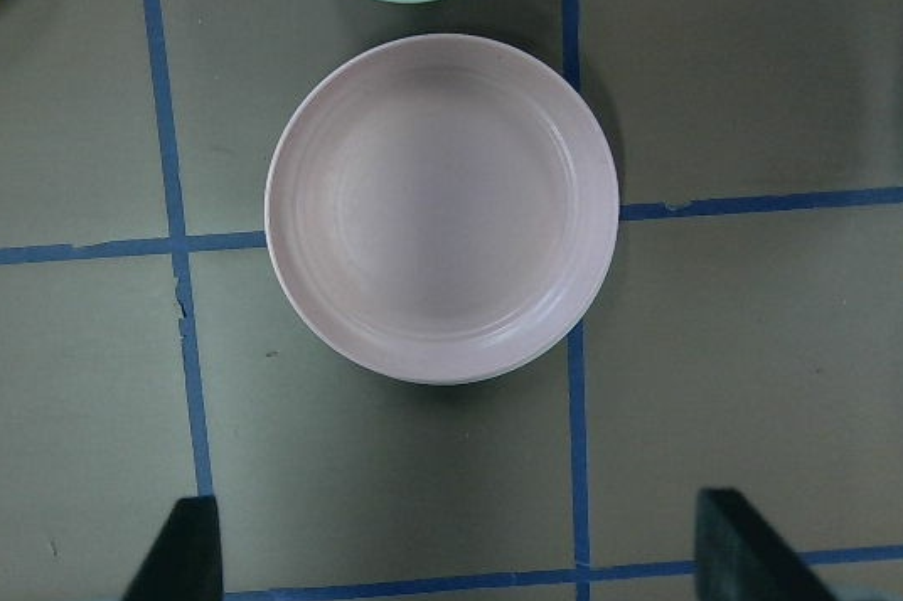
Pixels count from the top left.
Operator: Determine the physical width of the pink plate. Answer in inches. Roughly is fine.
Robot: 8 in
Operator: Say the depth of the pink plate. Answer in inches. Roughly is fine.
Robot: 18 in
